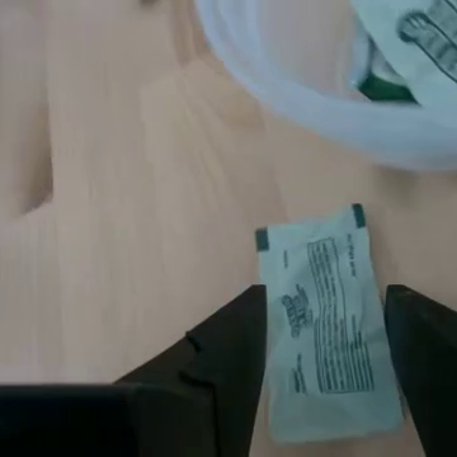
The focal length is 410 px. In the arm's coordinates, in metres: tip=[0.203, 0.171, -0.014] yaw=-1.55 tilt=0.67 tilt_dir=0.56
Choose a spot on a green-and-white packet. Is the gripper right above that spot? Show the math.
Green-and-white packet: at (330, 372)
Going straight down, the gripper lands at: (326, 301)
Offset right in the picture ≈ 0.001 m
Offset up in the picture ≈ -0.019 m
Picture right, in the arm's axes = (cos(yaw), sin(yaw)) = (cos(-1.55), sin(-1.55)) = (0.021, -1.000)
Picture up, in the arm's axes = (-sin(yaw), cos(yaw)) = (1.000, 0.021)
Move = offset right × picture right + offset up × picture up = 0.001 × (0.021, -1.000) + (-0.019) × (1.000, 0.021) = (-0.019, -0.001) m
Target = tip + move = (0.203, 0.171) + (-0.019, -0.001) = (0.184, 0.170) m
Length of the move = √((-0.019)² + (-0.001)²) = 0.019 m
Lined up (within 0.02 m)? 0.019 < 0.02, so yes
